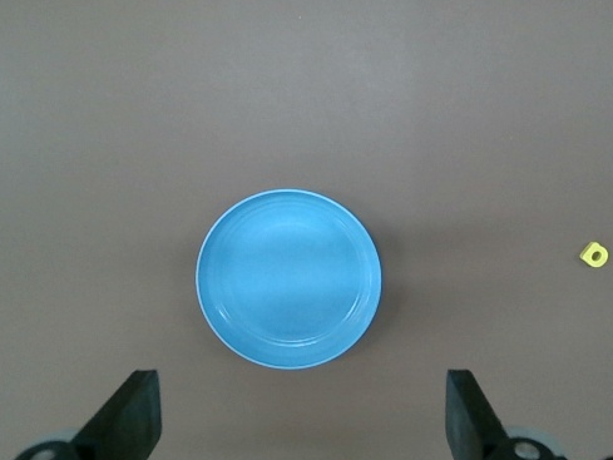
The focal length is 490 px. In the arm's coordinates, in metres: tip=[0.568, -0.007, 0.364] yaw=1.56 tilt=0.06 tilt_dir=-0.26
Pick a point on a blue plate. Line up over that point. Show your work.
Blue plate: at (287, 278)
Spot straight below the gripper: (329, 208)
Offset right in the image ~ -0.049 m
Offset up in the image ~ -0.080 m
Image right, in the arm's axes = (cos(yaw), sin(yaw)) = (cos(1.56), sin(1.56)) = (0.011, 1.000)
Image up, in the arm's axes = (-sin(yaw), cos(yaw)) = (-1.000, 0.011)
Move = offset right * image right + offset up * image up = -0.049 * (0.011, 1.000) + (-0.080) * (-1.000, 0.011) = (0.079, -0.050) m
Target = tip + move = (0.568, -0.007) + (0.079, -0.050) = (0.647, -0.057) m
Length of the move = sqrt(0.079**2 + (-0.050)**2) = 0.093 m
Lined up to begin with (within 0.02 m)? 0.093 >= 0.02, so no
